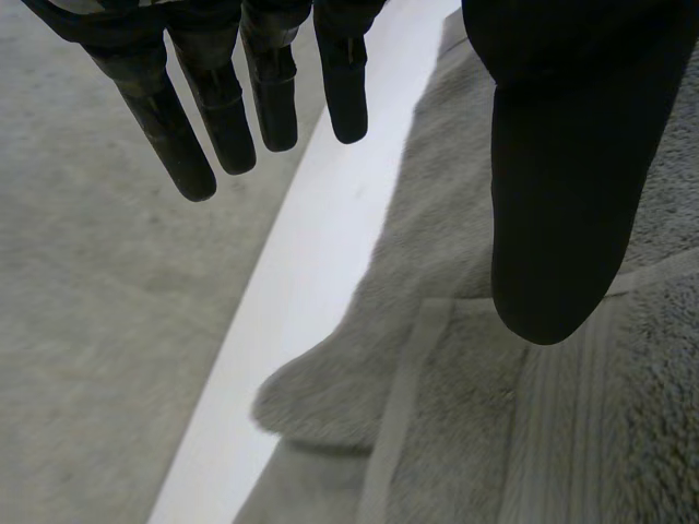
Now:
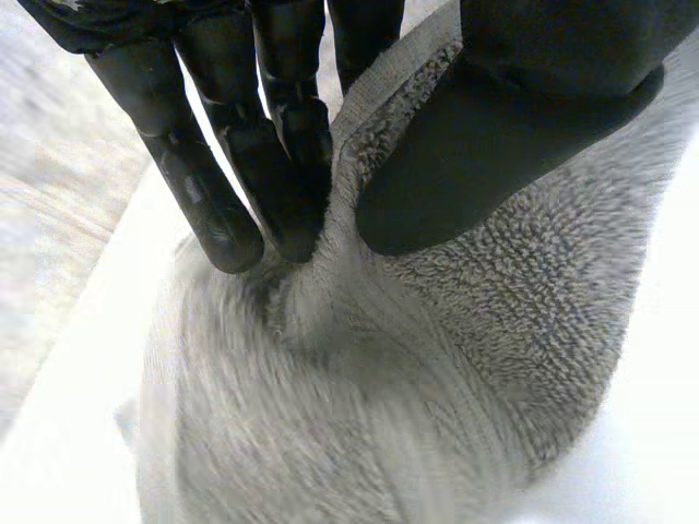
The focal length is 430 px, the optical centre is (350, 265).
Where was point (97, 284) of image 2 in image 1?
[213, 386]
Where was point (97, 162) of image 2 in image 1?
[210, 264]
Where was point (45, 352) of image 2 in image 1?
[168, 455]
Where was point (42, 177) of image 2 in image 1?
[164, 285]
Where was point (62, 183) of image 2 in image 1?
[181, 289]
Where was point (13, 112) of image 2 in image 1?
[142, 230]
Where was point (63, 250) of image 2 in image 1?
[183, 352]
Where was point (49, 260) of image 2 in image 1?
[171, 363]
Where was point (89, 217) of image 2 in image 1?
[204, 318]
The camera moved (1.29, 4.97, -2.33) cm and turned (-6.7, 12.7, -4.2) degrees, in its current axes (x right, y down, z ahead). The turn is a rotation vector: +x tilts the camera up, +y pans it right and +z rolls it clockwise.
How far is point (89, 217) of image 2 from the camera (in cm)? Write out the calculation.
Same point in image 1: (204, 318)
Lens distortion: small
Without the rotation = (204, 318) rotated by (6.7, -12.7, 4.2) degrees = (86, 255)
Disparity in y = 255 − 217 = 38 px
Pixels from centre = 255 − 265 = -10 px
Depth = (focal length × move down − pixels from centre × move ahead) ÷ disparity = (430 × 4.97 − (-10) × (-2.33)) ÷ 38 = (2137.1 − 23.3) ÷ 38 = 2113.8 ÷ 38 = 55.6 cm
